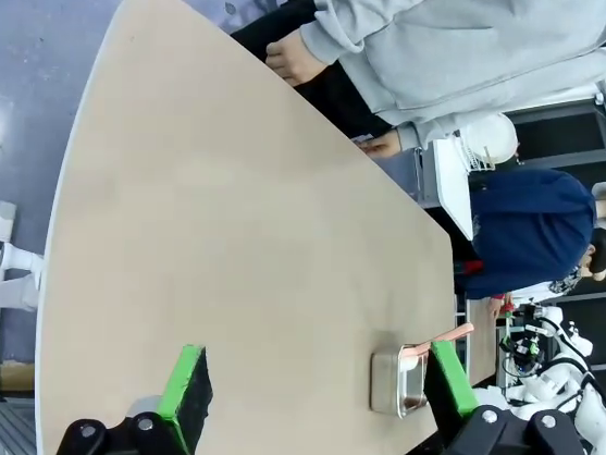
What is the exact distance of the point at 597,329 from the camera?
10.768 ft

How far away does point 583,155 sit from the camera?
3586mm

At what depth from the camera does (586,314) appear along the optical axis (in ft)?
11.10

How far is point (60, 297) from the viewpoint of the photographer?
244mm

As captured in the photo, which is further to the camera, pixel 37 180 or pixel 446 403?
pixel 37 180

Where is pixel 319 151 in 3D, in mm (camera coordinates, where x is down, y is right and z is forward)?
(-113, 24, 582)

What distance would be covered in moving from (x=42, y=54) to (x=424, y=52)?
110.7 centimetres

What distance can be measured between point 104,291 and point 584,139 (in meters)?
4.81

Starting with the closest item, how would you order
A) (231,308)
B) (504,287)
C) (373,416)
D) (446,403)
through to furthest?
(446,403) < (231,308) < (373,416) < (504,287)

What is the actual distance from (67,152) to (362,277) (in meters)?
0.49

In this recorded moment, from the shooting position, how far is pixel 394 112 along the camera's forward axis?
0.79 metres

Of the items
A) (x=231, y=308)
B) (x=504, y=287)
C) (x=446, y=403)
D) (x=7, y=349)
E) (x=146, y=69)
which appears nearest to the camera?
(x=446, y=403)

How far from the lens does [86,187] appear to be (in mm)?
274

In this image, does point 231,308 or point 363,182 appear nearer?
point 231,308

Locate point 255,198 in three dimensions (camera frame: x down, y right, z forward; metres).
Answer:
(-0.033, -0.054, 0.443)

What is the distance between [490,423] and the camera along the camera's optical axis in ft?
0.28

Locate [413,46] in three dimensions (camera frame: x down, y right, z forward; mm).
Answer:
(-327, 197, 642)

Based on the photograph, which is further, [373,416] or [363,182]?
[363,182]

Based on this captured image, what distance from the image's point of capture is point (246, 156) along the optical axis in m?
0.44

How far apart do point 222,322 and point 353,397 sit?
300 millimetres

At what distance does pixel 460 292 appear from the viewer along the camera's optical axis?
1.95m

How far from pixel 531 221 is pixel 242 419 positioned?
182.4 centimetres

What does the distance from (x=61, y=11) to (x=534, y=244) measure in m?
2.21
